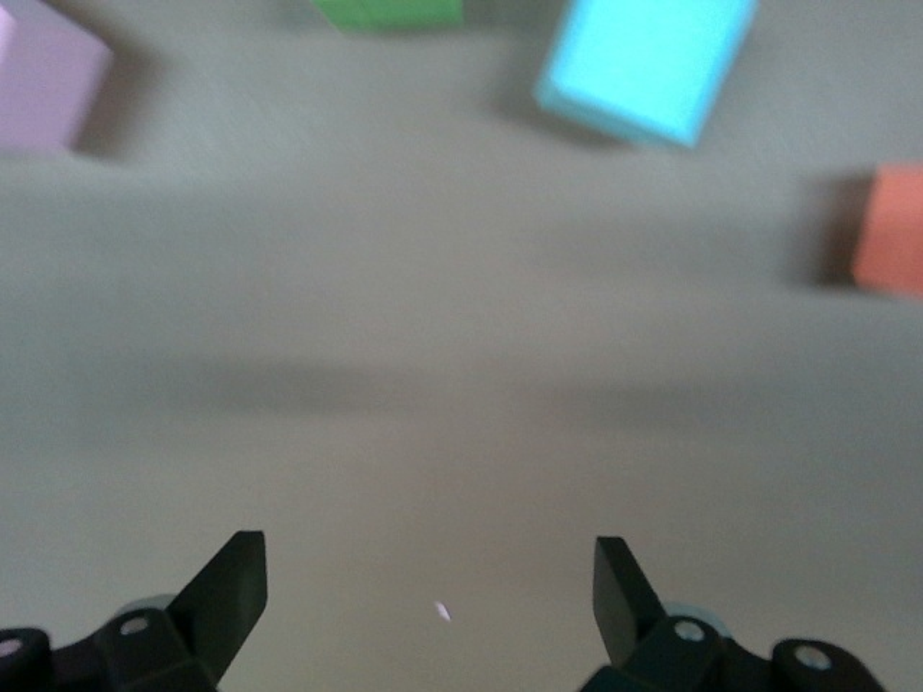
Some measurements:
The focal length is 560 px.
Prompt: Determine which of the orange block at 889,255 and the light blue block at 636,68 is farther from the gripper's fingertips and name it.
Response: the orange block

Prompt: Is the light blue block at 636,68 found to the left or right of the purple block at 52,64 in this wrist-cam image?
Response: right

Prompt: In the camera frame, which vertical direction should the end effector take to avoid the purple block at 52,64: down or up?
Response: down

